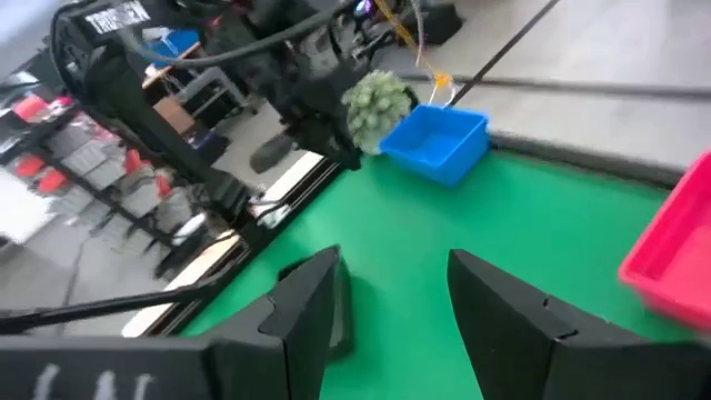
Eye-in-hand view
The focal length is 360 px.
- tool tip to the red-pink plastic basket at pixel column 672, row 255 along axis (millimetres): 192
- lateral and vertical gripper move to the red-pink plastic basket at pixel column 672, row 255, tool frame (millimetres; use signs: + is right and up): 276, -103
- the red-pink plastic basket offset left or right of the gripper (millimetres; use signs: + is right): 276
